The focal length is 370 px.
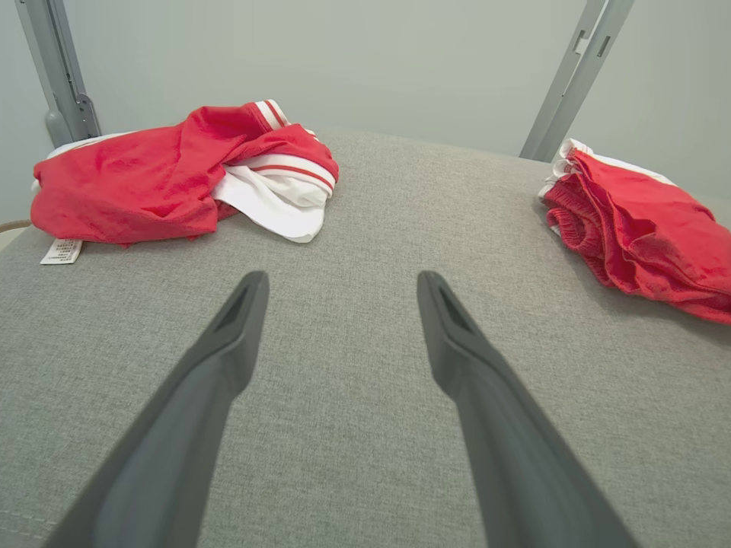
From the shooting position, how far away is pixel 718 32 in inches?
25.63

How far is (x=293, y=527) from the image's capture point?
177 mm

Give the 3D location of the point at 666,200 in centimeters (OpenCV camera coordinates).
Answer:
(24.5, -6.0, 31.6)

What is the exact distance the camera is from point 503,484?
61mm

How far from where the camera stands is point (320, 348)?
0.231 m

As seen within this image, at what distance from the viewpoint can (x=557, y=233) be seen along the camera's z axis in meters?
0.355

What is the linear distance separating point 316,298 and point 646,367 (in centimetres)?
22.7

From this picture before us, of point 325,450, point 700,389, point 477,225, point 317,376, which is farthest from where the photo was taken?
point 477,225

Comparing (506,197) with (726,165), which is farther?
(726,165)

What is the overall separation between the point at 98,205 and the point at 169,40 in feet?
2.103

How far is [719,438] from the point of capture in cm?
23.9

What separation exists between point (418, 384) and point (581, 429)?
0.097 meters

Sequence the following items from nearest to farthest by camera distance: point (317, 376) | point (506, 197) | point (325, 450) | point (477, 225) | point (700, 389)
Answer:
point (325, 450) < point (317, 376) < point (700, 389) < point (477, 225) < point (506, 197)

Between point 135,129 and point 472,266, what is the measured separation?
0.854 meters

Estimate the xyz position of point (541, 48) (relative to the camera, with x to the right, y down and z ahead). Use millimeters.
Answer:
(320, -412, 682)

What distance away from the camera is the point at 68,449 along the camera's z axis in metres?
0.174

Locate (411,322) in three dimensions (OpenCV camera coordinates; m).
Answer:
(0.031, 0.032, 0.255)

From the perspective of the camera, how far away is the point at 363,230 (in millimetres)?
313

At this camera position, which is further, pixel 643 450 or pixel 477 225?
pixel 477 225

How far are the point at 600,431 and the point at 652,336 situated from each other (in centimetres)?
10.1

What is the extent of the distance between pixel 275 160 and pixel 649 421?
0.315 m

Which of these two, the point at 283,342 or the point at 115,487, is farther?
the point at 283,342

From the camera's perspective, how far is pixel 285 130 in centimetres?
30.8
